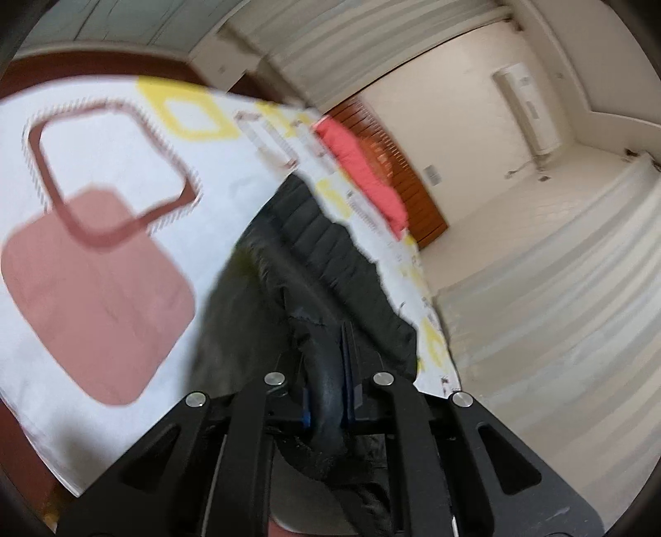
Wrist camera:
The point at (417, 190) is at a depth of 191.2 cm.
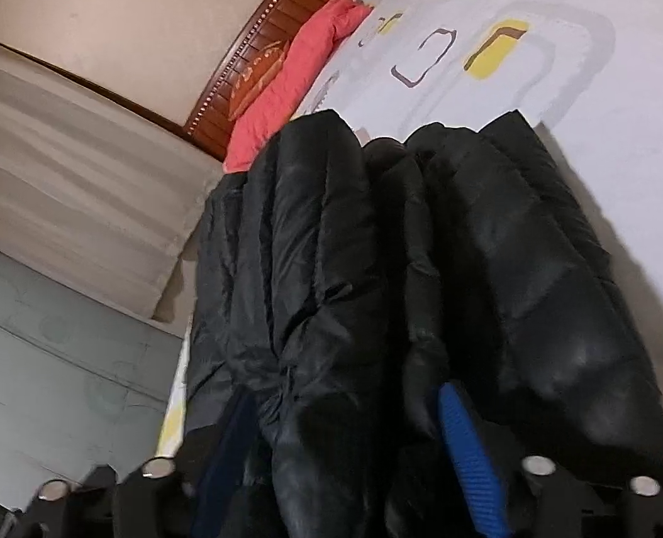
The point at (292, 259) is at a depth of 16.5 cm.
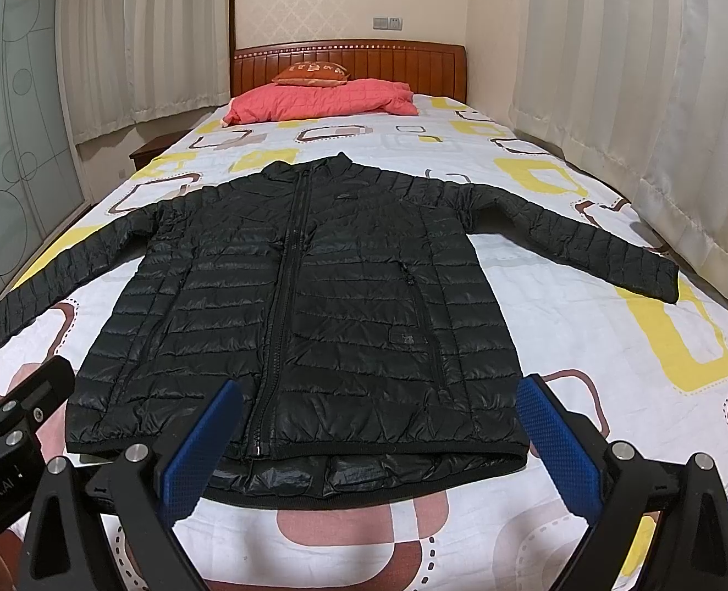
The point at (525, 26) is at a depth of 77.9 cm.
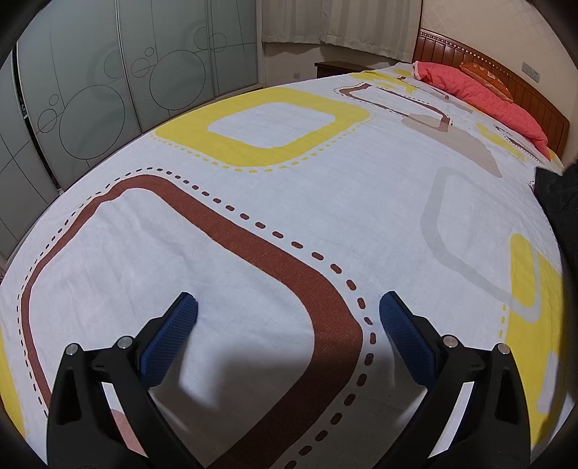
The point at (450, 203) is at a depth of 16.0 cm.
